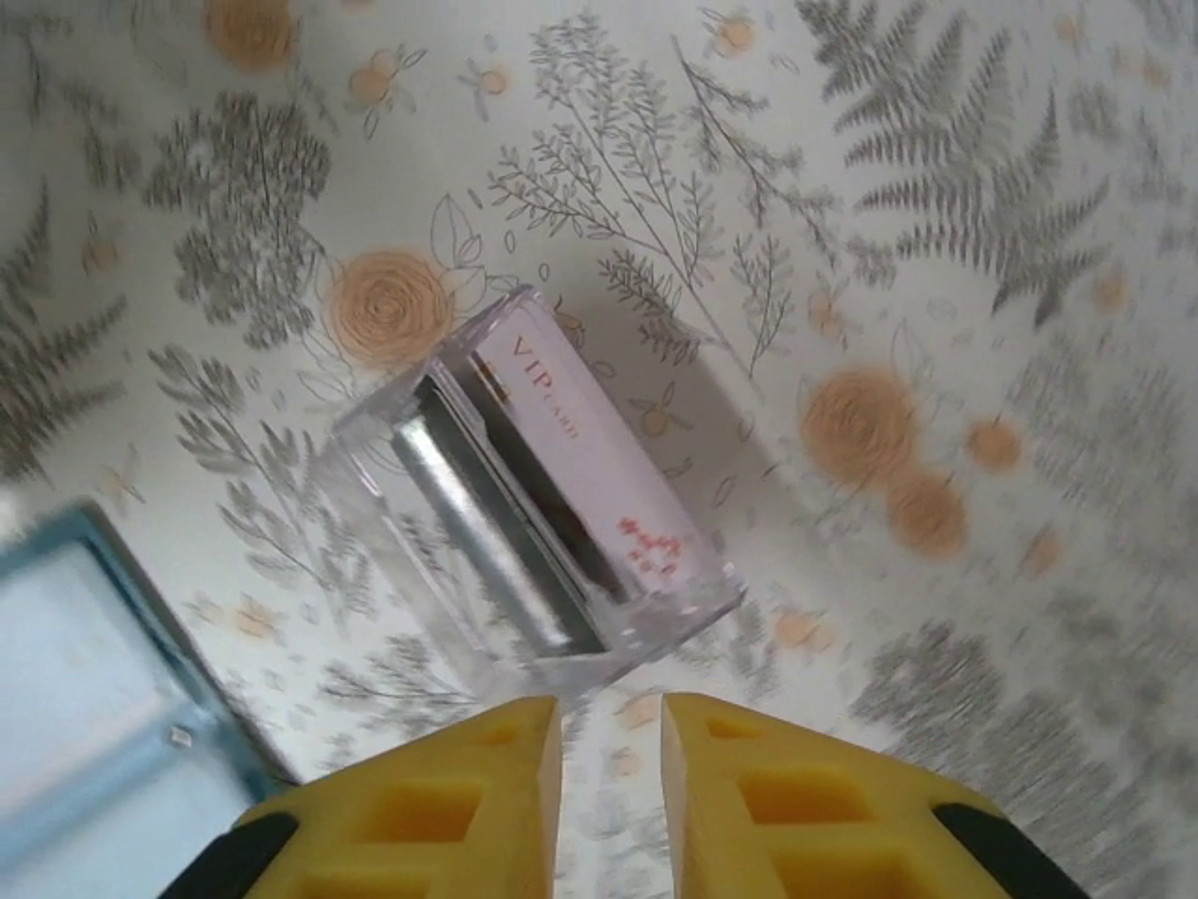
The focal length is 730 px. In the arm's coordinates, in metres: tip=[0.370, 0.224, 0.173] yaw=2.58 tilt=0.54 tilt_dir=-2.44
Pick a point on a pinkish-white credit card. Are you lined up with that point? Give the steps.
Pinkish-white credit card: pixel (584, 471)
Spot straight below the gripper: (525, 590)
Offset right in the image ≈ 0.013 m
Offset up in the image ≈ 0.038 m
Image right, in the arm's axes = (cos(yaw), sin(yaw)) = (cos(2.58), sin(2.58)) = (-0.846, 0.533)
Image up, in the arm's axes = (-sin(yaw), cos(yaw)) = (-0.533, -0.846)
Move = offset right × image right + offset up × image up = 0.013 × (-0.846, 0.533) + 0.038 × (-0.533, -0.846) = (-0.031, -0.025) m
Target = tip + move = (0.370, 0.224) + (-0.031, -0.025) = (0.339, 0.199) m
Distance to move = √((-0.031)² + (-0.025)²) = 0.040 m
Lined up (within 0.02 m)? 0.040 ≥ 0.02, so no
